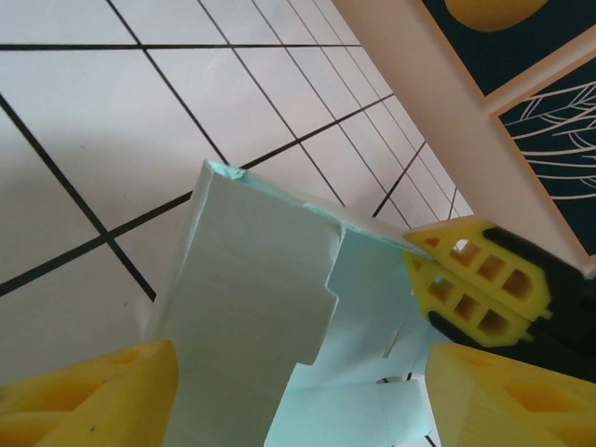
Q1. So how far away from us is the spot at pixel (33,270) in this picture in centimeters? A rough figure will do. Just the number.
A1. 14

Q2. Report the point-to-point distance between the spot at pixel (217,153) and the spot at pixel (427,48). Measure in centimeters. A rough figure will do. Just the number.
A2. 57

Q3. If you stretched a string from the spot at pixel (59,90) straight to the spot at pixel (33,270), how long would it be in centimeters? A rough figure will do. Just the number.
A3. 10

